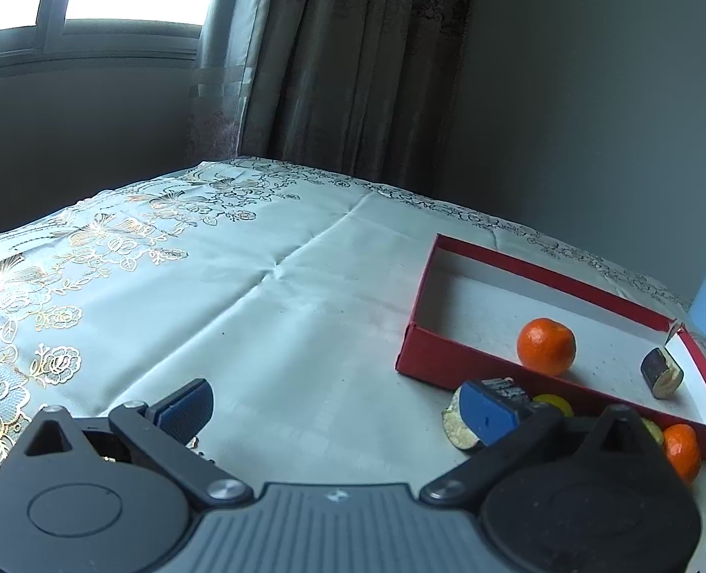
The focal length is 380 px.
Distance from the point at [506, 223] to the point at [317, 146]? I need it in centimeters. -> 47.6
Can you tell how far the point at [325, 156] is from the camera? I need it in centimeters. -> 88.7
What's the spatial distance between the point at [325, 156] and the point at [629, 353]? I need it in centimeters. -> 78.7
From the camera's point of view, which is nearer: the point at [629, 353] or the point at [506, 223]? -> point at [629, 353]
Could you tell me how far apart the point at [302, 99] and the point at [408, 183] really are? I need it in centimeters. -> 64.6
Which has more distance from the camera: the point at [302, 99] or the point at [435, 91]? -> point at [435, 91]
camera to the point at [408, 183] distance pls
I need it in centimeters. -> 129.1
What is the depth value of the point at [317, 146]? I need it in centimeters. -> 84.7
